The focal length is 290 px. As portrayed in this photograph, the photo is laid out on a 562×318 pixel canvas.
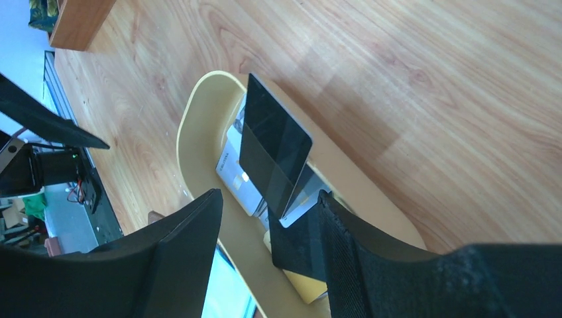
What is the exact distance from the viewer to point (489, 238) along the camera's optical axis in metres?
0.131

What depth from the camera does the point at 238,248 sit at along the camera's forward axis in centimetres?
19.7

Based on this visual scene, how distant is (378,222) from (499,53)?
0.296 feet

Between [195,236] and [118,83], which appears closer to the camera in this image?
[195,236]

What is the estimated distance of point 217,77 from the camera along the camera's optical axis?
0.188 meters

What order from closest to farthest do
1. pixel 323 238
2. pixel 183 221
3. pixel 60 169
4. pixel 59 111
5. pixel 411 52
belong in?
pixel 183 221 < pixel 323 238 < pixel 411 52 < pixel 60 169 < pixel 59 111

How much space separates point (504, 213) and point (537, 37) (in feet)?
0.243

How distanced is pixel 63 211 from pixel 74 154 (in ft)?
0.976

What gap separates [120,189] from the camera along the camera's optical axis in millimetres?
441

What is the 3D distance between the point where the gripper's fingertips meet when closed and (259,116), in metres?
0.043

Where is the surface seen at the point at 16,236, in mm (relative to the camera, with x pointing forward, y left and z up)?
(3565, 3307, -995)

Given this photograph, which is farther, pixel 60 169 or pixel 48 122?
pixel 60 169

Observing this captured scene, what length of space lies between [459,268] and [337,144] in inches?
5.71

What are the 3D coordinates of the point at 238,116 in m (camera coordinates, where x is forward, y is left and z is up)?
(0.211, 0.029, 0.030)

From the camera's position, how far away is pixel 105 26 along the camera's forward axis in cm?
40.4

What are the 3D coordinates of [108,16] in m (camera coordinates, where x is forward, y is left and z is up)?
(0.395, 0.238, 0.197)

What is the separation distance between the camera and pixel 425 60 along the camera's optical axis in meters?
0.140

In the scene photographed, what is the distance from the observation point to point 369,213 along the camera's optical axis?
13.7 cm

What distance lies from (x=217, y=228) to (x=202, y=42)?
18.9 centimetres

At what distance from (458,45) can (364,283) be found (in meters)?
0.122

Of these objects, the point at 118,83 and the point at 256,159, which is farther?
the point at 118,83

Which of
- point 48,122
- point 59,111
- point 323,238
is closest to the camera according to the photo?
point 323,238

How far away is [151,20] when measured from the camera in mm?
316

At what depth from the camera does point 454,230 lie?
140mm

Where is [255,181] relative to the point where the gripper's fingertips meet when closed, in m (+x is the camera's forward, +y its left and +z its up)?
(0.045, 0.010, 0.003)

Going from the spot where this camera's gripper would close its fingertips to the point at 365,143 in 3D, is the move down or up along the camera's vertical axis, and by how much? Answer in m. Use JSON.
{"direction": "up", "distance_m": 0.028}

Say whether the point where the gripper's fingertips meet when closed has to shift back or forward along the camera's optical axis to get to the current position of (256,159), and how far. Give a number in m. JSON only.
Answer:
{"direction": "forward", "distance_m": 0.031}
